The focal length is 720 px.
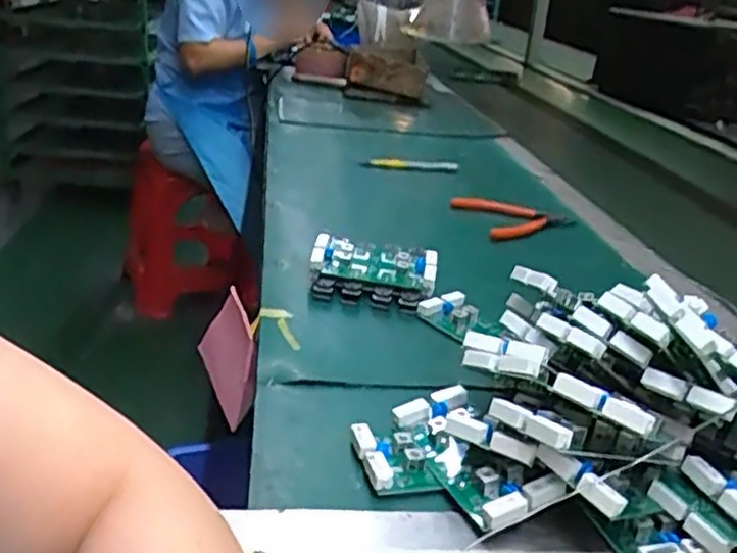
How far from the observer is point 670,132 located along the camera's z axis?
73.37 inches

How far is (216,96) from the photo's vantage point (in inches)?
81.10

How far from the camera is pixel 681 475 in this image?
0.401m

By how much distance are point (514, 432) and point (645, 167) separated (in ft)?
4.255

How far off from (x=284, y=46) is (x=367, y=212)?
3.648 feet

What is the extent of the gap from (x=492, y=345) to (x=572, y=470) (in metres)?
0.088

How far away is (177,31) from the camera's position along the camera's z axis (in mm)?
1852

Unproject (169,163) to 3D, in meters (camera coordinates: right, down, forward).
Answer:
(-0.571, -0.324, 2.076)

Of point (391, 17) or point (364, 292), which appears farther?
point (391, 17)

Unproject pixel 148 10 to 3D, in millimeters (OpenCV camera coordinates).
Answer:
(-746, -901, 2446)

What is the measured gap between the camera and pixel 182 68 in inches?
72.21

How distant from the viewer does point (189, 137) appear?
1900 mm

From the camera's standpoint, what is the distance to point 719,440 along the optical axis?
43.6 cm

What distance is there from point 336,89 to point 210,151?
1.361 ft

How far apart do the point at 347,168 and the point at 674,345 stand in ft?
2.333

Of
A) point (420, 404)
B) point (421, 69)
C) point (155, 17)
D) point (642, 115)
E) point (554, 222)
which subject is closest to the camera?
point (420, 404)

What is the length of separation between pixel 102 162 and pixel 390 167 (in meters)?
1.984

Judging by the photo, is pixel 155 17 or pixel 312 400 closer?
pixel 312 400

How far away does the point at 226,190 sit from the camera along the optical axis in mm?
1842

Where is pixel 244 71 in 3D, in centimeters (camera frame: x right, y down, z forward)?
(-34.7, -57.3, 201.9)

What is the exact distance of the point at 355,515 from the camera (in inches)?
14.96

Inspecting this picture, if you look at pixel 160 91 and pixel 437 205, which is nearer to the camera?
pixel 437 205

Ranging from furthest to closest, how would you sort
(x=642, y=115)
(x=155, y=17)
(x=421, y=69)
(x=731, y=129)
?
1. (x=155, y=17)
2. (x=642, y=115)
3. (x=731, y=129)
4. (x=421, y=69)
